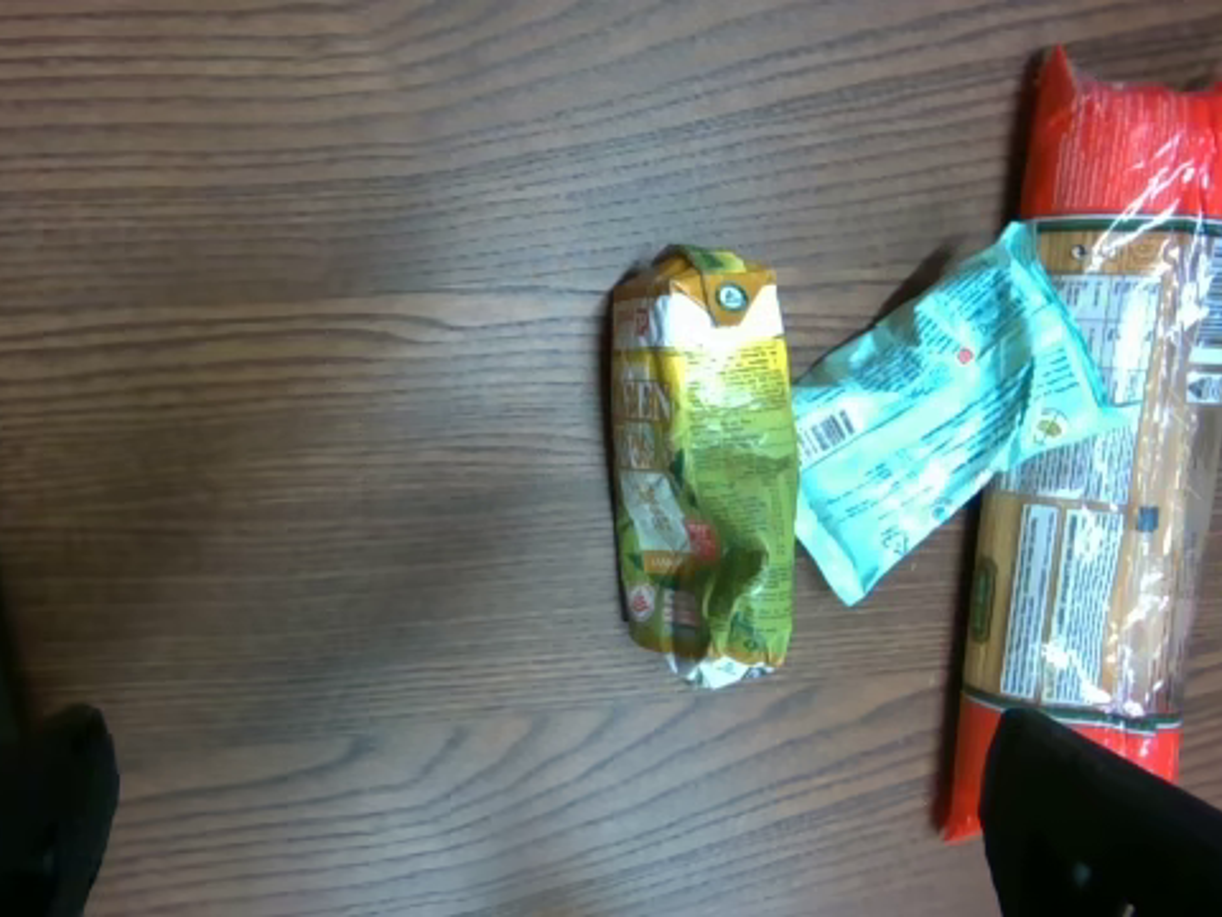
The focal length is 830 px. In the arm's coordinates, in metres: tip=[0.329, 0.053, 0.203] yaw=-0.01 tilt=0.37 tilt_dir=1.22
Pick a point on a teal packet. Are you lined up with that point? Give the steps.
Teal packet: pixel (958, 390)
Where the gripper would land: (461, 488)
Gap right in the picture ≈ 0.174 m
Gap up in the picture ≈ 0.038 m
Picture right, in the arm's axes = (cos(yaw), sin(yaw)) = (cos(-0.01), sin(-0.01)) = (1.000, -0.010)
Picture up, in the arm's axes = (-sin(yaw), cos(yaw)) = (0.010, 1.000)
Move = gap right × picture right + gap up × picture up = 0.174 × (1.000, -0.010) + 0.038 × (0.010, 1.000) = (0.174, 0.036) m
New position = tip + move = (0.329, 0.053) + (0.174, 0.036) = (0.503, 0.089) m
Distance to move = √(0.174² + 0.036²) = 0.178 m
Lined up (within 0.02 m)? 0.178 ≥ 0.02, so no
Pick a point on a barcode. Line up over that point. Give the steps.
Barcode: pixel (828, 434)
Where the gripper would land: (461, 488)
Gap right in the picture ≈ 0.131 m
Gap up in the picture ≈ 0.021 m
Picture right, in the arm's axes = (cos(yaw), sin(yaw)) = (cos(-0.01), sin(-0.01)) = (1.000, -0.010)
Picture up, in the arm's axes = (-sin(yaw), cos(yaw)) = (0.010, 1.000)
Move = gap right × picture right + gap up × picture up = 0.131 × (1.000, -0.010) + 0.021 × (0.010, 1.000) = (0.131, 0.020) m
New position = tip + move = (0.329, 0.053) + (0.131, 0.020) = (0.460, 0.073) m
Distance to move = √(0.131² + 0.020²) = 0.133 m
Lined up to begin with (within 0.02 m)? 0.133 ≥ 0.02, so no
